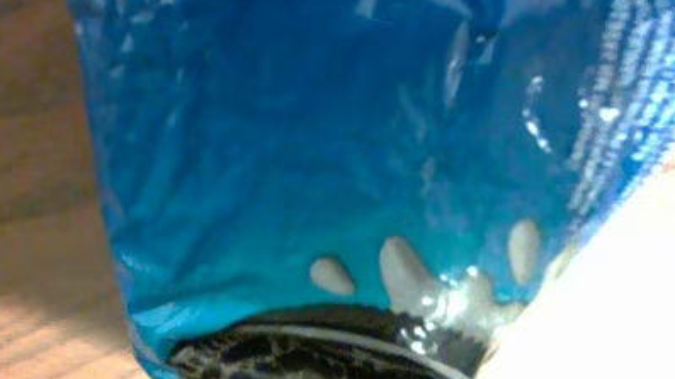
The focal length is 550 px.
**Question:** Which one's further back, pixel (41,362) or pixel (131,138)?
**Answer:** pixel (41,362)

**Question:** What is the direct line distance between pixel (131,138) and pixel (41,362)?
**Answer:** around 2.1 inches

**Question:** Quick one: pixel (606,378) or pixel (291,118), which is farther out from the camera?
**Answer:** pixel (606,378)

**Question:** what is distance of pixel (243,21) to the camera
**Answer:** around 2.4 inches

